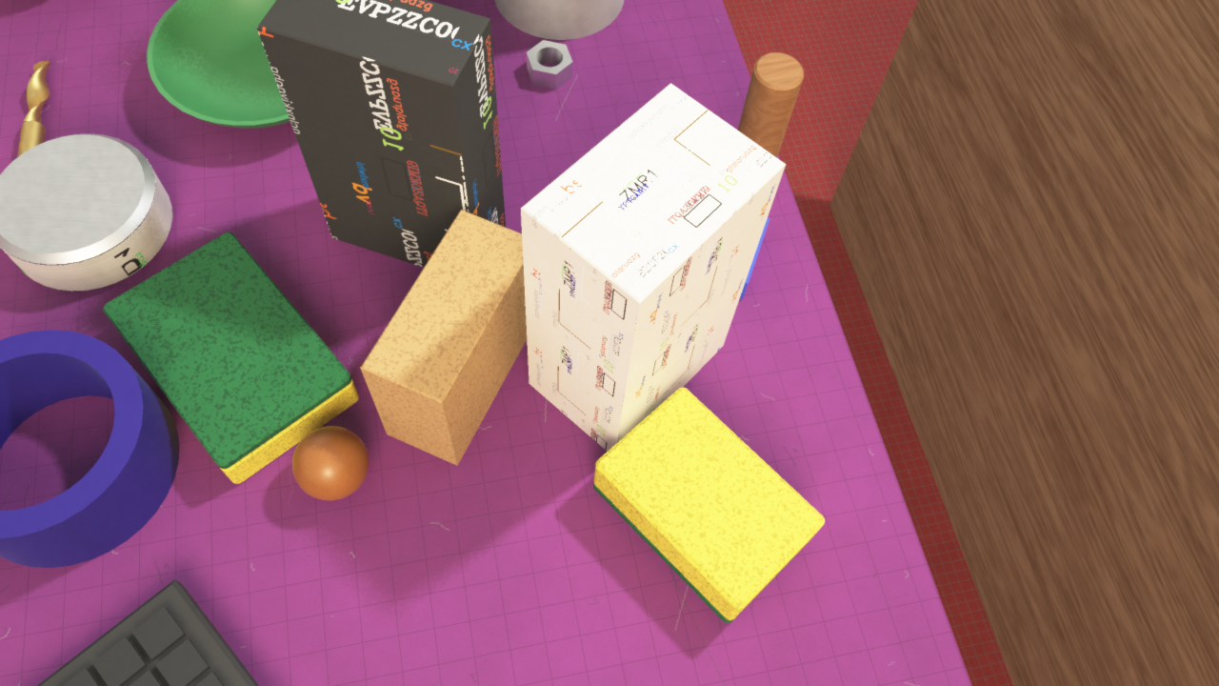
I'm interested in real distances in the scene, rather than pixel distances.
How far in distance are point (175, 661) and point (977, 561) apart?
3.029 ft

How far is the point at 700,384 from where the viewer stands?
50.7 centimetres

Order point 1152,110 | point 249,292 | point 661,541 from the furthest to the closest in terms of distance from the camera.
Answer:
point 1152,110, point 249,292, point 661,541

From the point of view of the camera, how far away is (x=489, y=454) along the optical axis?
48.2 cm

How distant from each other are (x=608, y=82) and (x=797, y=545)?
1.048ft

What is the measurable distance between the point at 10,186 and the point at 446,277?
0.829ft

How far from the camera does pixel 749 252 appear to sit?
0.43 metres

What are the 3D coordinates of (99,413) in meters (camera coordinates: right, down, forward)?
(-0.258, 0.036, 0.481)

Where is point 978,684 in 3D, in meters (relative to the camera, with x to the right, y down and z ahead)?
(0.410, 0.380, 1.057)

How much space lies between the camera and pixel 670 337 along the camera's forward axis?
415 mm

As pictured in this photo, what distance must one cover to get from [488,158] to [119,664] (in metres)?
0.28

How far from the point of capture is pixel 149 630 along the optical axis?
0.42 m

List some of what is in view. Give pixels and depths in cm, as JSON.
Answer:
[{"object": "cylinder", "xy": [770, 100], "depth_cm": 50.7}]

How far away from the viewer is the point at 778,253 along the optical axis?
0.55m

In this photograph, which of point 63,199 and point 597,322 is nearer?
point 597,322

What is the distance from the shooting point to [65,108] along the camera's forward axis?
22.43 inches

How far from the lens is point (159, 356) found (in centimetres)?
46.7

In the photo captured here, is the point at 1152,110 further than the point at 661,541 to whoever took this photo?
Yes
